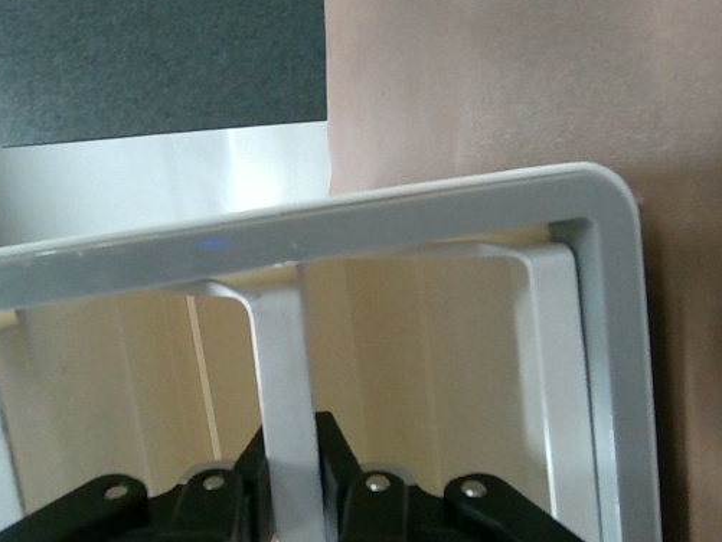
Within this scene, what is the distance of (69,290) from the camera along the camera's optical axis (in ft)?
0.363

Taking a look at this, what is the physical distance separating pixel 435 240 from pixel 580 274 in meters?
0.040

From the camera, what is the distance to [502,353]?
0.544 ft

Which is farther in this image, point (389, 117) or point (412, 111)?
point (389, 117)

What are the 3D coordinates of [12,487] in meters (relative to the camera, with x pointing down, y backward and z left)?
(0.046, -0.116, 0.074)

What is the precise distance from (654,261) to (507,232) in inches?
1.56

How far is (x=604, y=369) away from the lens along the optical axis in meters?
0.138

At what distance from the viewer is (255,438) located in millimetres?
132

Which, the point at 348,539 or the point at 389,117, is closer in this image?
the point at 348,539

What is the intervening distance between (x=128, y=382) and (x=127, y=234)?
0.354 feet

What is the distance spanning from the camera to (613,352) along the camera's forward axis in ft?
0.448

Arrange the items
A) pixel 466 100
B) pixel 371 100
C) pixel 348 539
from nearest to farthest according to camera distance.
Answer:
1. pixel 348 539
2. pixel 466 100
3. pixel 371 100

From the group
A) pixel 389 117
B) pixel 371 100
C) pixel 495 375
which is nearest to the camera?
pixel 495 375

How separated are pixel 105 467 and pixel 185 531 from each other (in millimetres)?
95

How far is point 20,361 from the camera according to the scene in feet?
0.410

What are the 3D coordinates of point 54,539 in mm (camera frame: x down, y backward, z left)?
(48, -98, 55)

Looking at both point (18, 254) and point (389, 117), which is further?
point (389, 117)

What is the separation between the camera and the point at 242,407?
0.771 ft

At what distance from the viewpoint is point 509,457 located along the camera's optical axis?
0.566ft

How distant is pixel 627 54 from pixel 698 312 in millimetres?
66

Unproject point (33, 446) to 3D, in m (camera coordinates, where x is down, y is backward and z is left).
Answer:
(0.040, -0.126, 0.076)

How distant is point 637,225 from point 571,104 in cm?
5.0

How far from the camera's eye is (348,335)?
25.4cm
